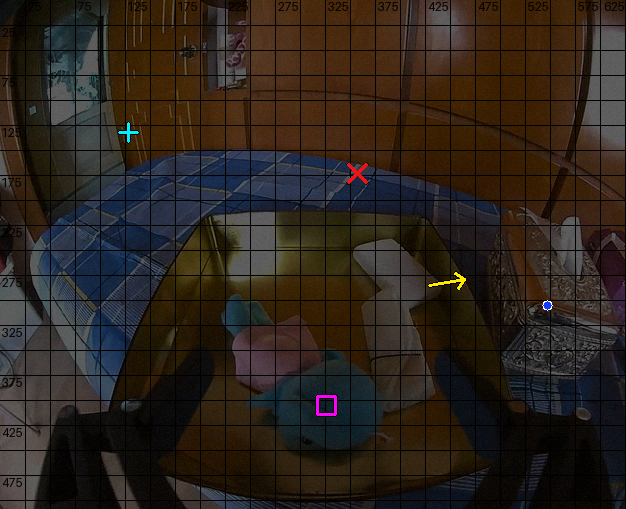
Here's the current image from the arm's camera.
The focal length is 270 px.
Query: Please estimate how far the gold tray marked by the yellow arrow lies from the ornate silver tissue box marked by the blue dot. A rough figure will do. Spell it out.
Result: Three inches.
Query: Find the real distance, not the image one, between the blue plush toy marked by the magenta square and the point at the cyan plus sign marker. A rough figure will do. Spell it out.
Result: Seventy-eight inches.
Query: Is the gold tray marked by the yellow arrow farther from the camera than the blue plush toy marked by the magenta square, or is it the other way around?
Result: The gold tray.
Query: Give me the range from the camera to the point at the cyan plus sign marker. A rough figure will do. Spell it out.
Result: Fifty-three inches.
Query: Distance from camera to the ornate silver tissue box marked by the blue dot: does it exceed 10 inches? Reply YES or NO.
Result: NO.
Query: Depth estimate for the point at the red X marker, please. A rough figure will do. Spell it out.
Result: Twenty-one inches.
